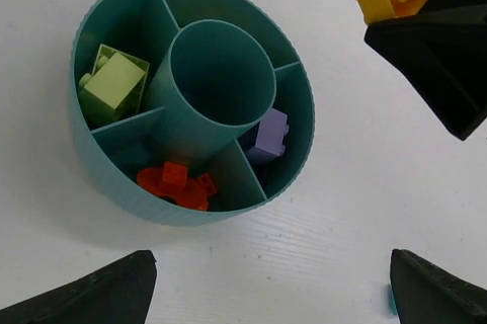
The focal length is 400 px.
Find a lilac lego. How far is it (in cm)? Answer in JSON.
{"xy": [260, 143], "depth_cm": 26.3}
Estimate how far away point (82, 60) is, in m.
0.225
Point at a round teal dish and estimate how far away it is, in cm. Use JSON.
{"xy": [186, 36], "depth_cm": 21.5}
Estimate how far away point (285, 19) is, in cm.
39.2
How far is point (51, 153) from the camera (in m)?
0.271
